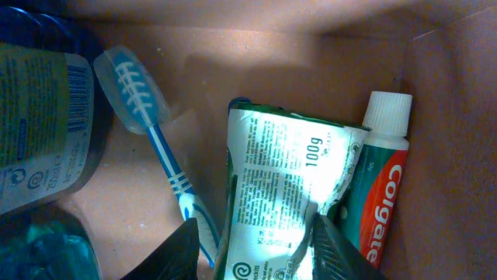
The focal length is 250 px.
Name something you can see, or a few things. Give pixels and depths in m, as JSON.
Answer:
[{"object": "blue toothbrush", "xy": [155, 140], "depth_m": 0.106}, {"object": "green-and-white packet", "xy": [287, 178], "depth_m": 0.089}, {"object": "toothpaste tube", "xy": [385, 194], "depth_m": 0.105}, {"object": "dark bottle", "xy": [38, 116], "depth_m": 0.083}]

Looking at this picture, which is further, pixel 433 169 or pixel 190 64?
pixel 190 64

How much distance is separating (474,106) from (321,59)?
60mm

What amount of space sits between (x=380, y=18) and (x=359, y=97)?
0.04 metres

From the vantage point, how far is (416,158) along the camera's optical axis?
107 millimetres

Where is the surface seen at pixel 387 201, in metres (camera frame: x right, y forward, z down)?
(0.060, 0.106, 0.026)

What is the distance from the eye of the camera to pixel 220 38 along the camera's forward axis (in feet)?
0.39

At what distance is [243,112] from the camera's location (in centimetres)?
8.7

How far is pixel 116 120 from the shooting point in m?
0.13

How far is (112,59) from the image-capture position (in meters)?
0.10

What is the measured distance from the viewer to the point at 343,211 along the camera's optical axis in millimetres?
111

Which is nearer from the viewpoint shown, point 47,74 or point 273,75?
point 47,74

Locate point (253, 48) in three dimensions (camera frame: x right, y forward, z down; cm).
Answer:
(0.3, 11.9, -4.3)

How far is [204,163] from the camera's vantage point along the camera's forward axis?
12.8 centimetres

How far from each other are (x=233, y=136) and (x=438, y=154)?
0.08 m

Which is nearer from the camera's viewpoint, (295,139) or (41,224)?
(295,139)

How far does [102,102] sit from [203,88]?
47mm

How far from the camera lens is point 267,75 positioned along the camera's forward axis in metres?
0.12
